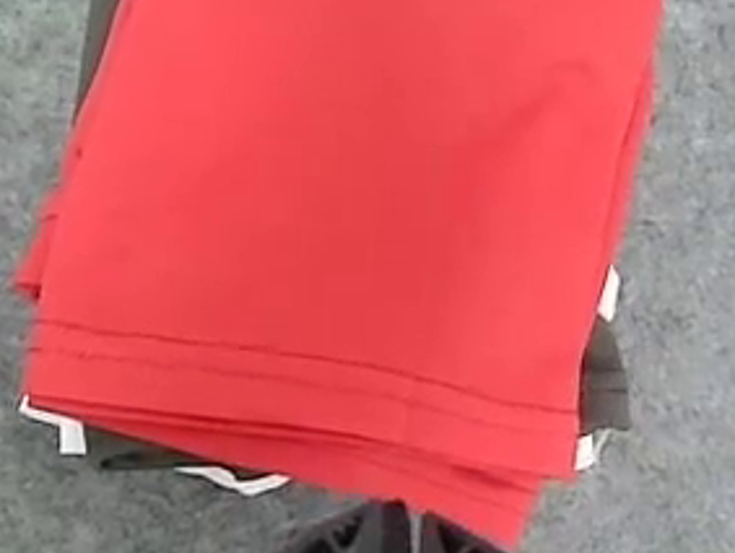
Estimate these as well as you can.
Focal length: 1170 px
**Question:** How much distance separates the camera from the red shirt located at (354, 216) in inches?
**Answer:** 11.8

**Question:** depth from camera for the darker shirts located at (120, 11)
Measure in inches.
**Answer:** 12.0

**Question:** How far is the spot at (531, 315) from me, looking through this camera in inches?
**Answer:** 12.2

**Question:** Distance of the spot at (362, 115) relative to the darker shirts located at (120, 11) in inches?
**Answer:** 2.5

